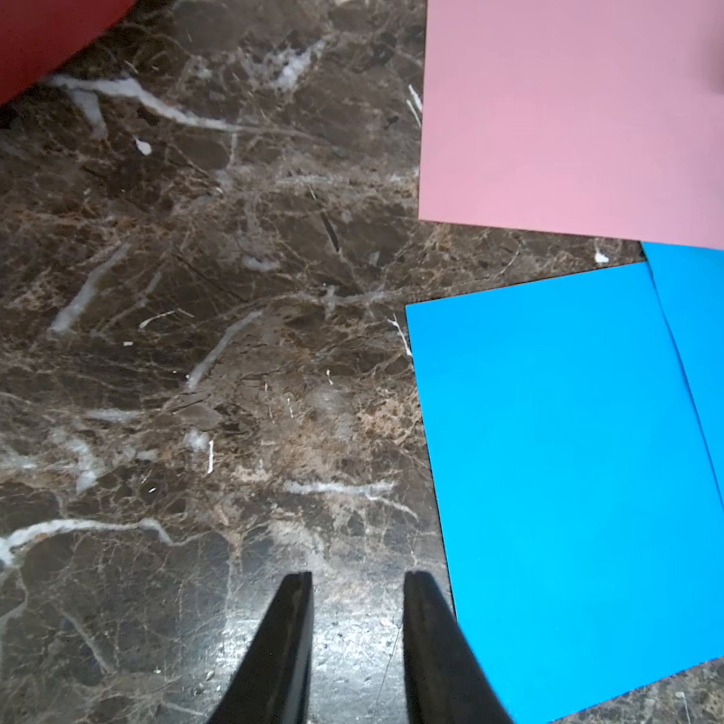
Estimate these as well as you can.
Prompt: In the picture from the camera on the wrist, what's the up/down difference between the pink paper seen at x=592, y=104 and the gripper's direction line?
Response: up: 104 mm

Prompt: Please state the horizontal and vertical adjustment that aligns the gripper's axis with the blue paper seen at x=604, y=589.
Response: right: 120 mm, down: 92 mm

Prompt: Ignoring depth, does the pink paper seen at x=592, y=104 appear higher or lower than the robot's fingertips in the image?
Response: higher

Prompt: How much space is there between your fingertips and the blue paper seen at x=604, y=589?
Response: 164 mm

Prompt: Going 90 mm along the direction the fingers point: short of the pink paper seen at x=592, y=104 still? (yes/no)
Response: yes

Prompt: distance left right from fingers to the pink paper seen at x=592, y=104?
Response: right: 112 mm

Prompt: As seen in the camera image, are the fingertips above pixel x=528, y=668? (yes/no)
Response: yes

